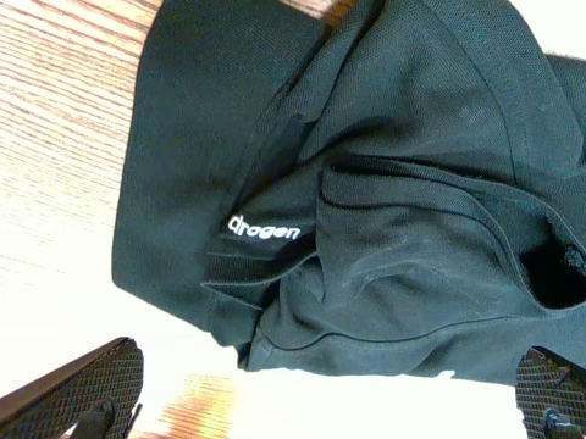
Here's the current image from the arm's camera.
Q1. Straight-line distance, the spot at (154, 42) to the spot at (197, 371) in cm?
A1. 22.0 cm

Q2. Give me the direct distance from the spot at (189, 35) to the spot at (75, 129). (Unit: cm)
A2. 7.9 cm

Q3. Give me the depth of the spot at (289, 416). (Unit: cm)
A3. 31.3 cm

Q4. Could you work out the distance between the spot at (189, 374) and the spot at (289, 416) in cm?
A4. 8.6 cm

Q5. Figure out whether the spot at (189, 374) or the spot at (208, 116) is nearer the camera.
A5. the spot at (208, 116)

Q6. Which is the far one, the spot at (75, 129) or the spot at (154, 42)?
A6. the spot at (75, 129)

Q7. please estimate depth for the spot at (197, 371)
(Unit: cm)
A7. 29.4 cm

